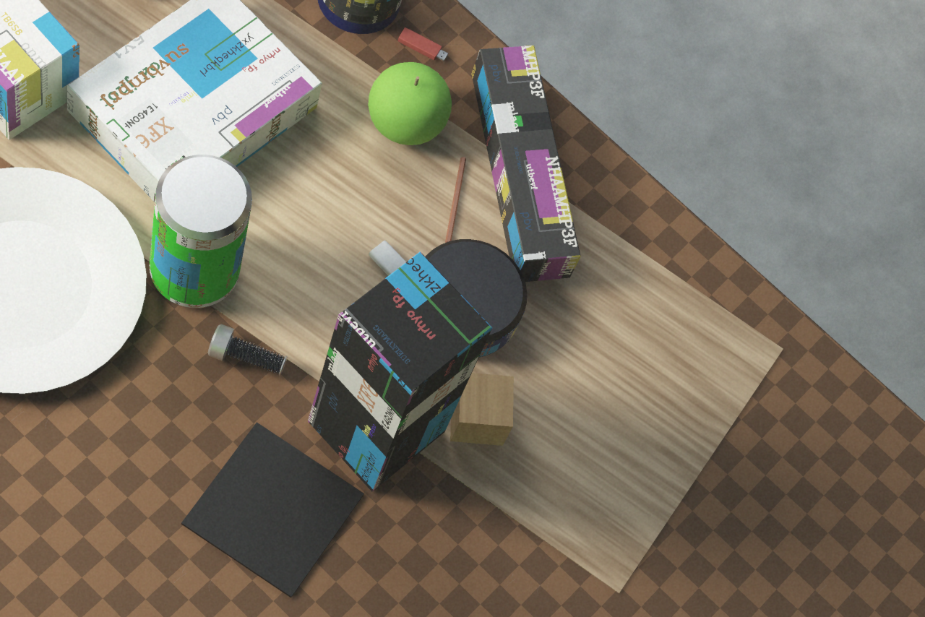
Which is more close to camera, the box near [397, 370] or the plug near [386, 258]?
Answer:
the box
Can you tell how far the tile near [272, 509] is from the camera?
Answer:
about 4.9 feet
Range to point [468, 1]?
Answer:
about 8.3 feet
